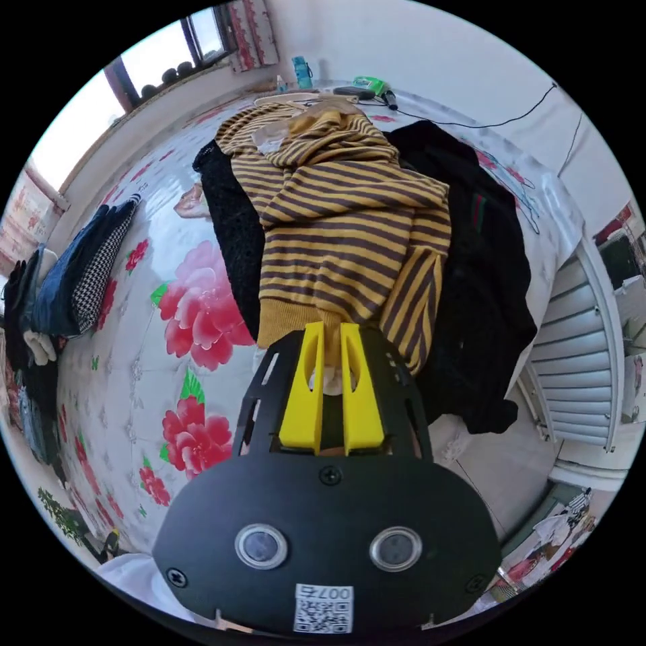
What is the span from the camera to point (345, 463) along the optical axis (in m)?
0.048

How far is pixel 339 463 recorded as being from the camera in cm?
4.8

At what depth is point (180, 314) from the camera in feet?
0.747

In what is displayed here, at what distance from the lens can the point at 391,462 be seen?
0.046 meters

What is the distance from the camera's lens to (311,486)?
0.042 meters
